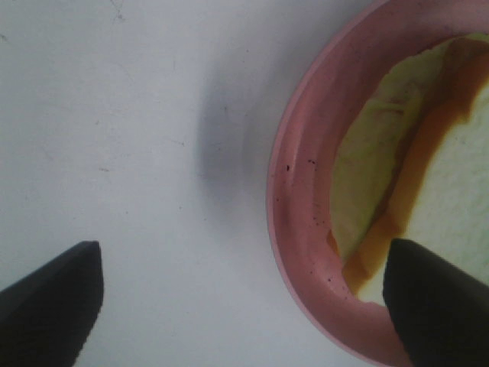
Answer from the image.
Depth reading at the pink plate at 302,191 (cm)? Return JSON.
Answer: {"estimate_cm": 20.9}
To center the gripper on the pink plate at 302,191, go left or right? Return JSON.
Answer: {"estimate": "right"}
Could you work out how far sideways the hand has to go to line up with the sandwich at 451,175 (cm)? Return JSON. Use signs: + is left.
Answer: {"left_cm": -9.0}
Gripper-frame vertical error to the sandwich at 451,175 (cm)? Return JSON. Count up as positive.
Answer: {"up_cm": 1.0}
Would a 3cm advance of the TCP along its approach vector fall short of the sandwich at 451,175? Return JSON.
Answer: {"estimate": true}
